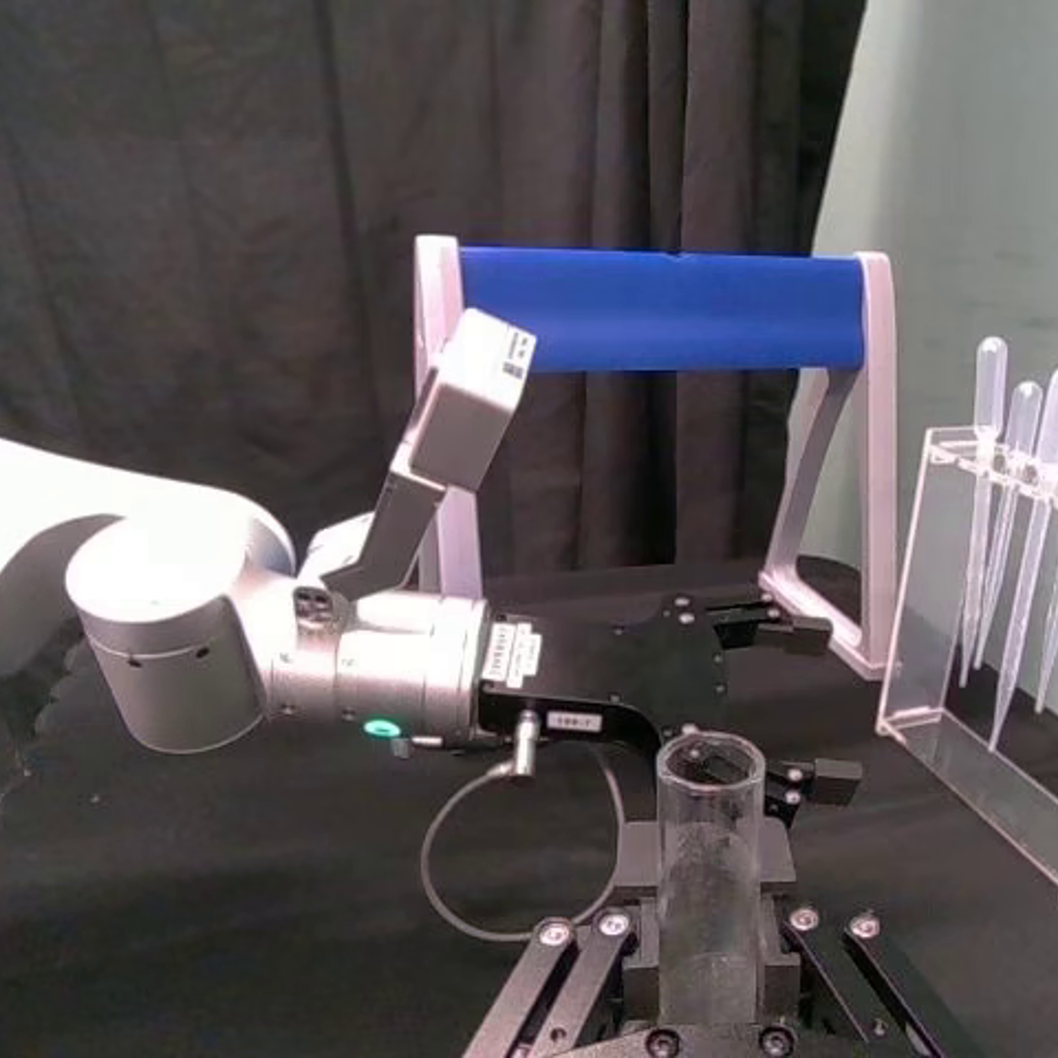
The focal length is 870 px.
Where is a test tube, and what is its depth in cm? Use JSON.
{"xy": [726, 942], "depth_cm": 14.1}
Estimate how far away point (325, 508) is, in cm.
117.7
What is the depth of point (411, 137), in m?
1.061
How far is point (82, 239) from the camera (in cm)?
102.0
